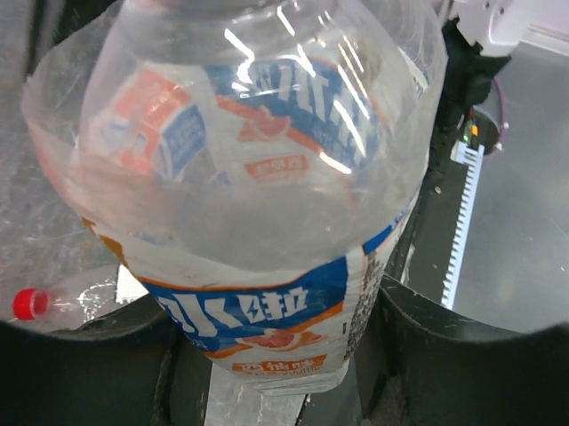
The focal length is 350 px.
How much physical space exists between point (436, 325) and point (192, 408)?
2.82 inches

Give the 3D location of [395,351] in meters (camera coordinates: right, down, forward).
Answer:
(0.025, 0.032, 0.082)

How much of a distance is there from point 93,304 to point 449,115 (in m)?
0.504

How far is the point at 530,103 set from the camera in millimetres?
566

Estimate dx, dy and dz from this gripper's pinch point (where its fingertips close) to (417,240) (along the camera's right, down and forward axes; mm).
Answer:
(166, 15, 299)

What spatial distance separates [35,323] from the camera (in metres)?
0.375

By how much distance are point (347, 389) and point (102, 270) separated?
0.947 ft

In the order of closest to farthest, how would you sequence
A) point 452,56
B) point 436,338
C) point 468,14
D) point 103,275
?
point 436,338 < point 103,275 < point 468,14 < point 452,56

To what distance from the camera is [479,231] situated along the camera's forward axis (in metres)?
0.462

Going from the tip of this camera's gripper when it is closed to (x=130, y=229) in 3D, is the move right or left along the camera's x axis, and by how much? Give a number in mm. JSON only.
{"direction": "left", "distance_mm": 18}

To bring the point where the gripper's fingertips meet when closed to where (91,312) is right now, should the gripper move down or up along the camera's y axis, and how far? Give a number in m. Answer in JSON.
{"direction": "down", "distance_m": 0.080}

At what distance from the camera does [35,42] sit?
18.5 centimetres

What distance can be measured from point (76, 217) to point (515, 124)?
2.129 ft

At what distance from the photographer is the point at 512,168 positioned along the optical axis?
0.508m

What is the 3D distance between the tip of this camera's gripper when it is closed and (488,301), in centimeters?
37.8

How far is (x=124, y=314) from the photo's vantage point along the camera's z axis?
8.2 cm

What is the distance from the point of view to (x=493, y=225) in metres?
0.466

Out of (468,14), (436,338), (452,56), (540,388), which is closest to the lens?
(540,388)

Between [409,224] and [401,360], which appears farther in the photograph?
[409,224]

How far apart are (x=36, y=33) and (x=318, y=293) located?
0.727ft

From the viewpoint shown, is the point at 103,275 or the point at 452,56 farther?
the point at 452,56

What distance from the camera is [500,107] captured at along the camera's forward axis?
1.813ft

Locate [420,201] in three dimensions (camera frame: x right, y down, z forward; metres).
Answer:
(0.178, -0.016, 0.472)

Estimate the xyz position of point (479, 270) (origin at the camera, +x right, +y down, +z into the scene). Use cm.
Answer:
(24.1, 7.2, 43.9)

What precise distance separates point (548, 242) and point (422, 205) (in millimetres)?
175

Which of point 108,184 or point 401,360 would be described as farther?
point 401,360

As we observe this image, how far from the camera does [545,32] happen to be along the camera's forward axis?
2.088 feet
